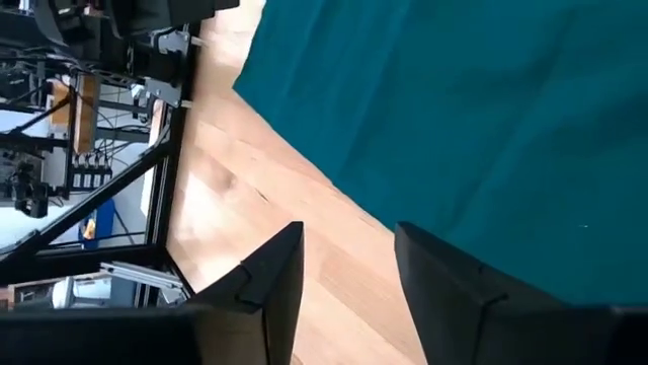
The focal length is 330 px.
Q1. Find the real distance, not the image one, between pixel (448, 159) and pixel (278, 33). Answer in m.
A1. 0.263 m or so.

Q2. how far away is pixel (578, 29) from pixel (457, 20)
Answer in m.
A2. Roughly 0.076 m.

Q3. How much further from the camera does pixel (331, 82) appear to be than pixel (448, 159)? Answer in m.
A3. 0.088 m more distance.

